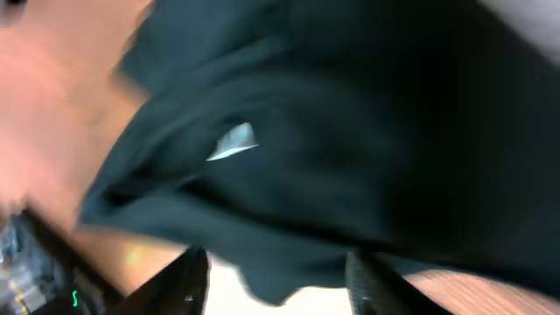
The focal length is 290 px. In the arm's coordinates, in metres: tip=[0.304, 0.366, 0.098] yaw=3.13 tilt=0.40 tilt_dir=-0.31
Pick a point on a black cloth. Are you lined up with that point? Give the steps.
Black cloth: pixel (456, 175)
Where the gripper would land: (334, 170)
Gap right in the image ~ 0.064 m
Gap up in the image ~ 0.010 m
Image right, in the arm's axes = (cos(yaw), sin(yaw)) = (cos(3.13), sin(3.13)) = (-1.000, 0.012)
Image up, in the arm's axes = (-sin(yaw), cos(yaw)) = (-0.012, -1.000)
Move = gap right * image right + gap up * image up = 0.064 * (-1.000, 0.012) + 0.010 * (-0.012, -1.000) = (-0.064, -0.009) m
New position = tip + move = (0.304, 0.366) + (-0.064, -0.009) = (0.240, 0.357) m
Distance to move = sqrt((-0.064)**2 + (-0.009)**2) = 0.065 m
Lined up (within 0.02 m)? 0.065 >= 0.02, so no
